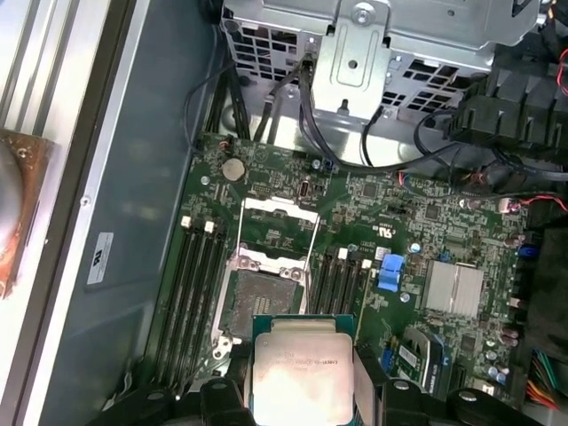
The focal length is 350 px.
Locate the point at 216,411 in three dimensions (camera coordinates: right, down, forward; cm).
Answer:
(-1.7, 5.1, 9.1)

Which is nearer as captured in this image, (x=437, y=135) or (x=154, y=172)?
(x=154, y=172)

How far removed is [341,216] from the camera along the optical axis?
1.018ft

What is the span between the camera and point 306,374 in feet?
0.49

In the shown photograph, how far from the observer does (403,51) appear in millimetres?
243

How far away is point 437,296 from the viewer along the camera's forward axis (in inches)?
11.64

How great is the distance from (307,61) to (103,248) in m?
0.19

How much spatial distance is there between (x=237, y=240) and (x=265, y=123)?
0.12m

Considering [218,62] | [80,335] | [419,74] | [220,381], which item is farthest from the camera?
[218,62]

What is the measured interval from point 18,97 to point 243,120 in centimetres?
23.0

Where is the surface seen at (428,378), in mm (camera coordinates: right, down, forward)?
(98, 109, 234)

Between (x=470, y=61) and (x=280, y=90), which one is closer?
(x=470, y=61)

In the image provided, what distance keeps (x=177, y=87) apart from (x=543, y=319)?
325 mm

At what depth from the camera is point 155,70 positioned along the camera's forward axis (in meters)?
0.21

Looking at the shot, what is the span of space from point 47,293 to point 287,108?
0.824 feet

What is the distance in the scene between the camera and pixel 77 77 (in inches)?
13.71

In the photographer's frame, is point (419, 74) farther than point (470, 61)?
Yes

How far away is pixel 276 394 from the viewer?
0.15 meters

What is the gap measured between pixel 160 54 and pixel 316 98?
102mm

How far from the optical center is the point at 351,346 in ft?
0.50

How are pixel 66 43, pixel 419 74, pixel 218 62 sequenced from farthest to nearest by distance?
1. pixel 66 43
2. pixel 218 62
3. pixel 419 74

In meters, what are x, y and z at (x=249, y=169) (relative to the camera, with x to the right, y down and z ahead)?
(-0.029, -0.043, 0.318)

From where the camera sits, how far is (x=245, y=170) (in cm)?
31.5
